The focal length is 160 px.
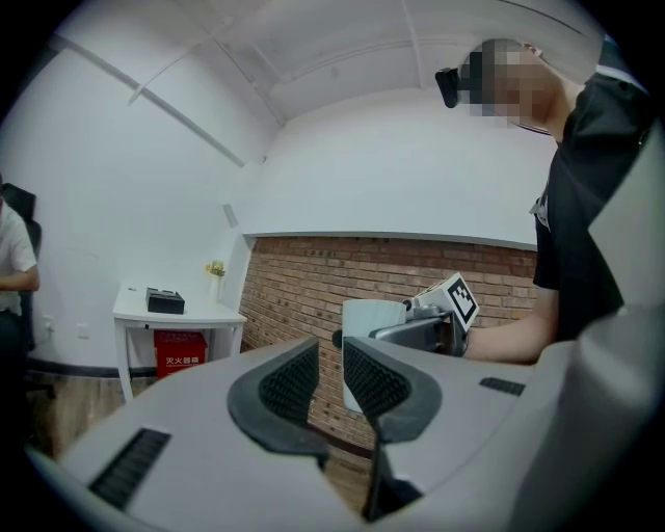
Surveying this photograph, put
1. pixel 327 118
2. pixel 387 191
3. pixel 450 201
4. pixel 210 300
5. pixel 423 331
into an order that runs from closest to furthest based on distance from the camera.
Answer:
pixel 423 331, pixel 450 201, pixel 387 191, pixel 210 300, pixel 327 118

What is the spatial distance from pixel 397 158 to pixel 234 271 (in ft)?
5.143

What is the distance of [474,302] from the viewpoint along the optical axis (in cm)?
18.0

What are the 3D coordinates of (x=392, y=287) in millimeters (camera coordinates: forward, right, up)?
(843, 334, -125)

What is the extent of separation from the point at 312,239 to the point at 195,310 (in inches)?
36.24

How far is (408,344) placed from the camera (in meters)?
0.130

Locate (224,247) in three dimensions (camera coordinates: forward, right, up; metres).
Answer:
(1.289, -1.001, 0.162)

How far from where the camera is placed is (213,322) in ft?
2.492

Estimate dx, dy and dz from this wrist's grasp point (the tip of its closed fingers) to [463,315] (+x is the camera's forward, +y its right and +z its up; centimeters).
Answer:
(5.2, 16.0, -1.1)

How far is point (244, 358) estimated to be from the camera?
73mm

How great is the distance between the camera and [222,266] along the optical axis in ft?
3.698

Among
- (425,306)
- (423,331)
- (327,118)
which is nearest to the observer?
(423,331)

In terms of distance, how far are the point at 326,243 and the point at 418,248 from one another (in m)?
0.589

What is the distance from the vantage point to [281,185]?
122.3 centimetres

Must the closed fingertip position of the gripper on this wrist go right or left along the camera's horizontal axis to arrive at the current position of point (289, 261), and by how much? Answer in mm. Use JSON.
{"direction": "left", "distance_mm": 343}

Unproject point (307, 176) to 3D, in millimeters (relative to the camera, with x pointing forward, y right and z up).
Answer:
(1125, -201, 700)

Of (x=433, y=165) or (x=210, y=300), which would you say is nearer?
(x=433, y=165)

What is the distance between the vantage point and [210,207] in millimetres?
1132

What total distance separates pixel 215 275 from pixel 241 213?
1.969 ft

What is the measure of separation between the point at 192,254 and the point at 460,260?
1899 millimetres

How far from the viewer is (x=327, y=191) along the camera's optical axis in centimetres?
100.3

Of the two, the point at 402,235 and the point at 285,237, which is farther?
the point at 285,237

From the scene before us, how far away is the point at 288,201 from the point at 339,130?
31.56 inches

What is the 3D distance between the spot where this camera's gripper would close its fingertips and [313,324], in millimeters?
948

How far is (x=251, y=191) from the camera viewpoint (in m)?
1.335

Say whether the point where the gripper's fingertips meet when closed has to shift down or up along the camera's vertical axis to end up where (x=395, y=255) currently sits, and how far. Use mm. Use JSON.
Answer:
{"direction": "up", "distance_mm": 112}

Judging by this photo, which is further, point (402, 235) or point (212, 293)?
point (212, 293)
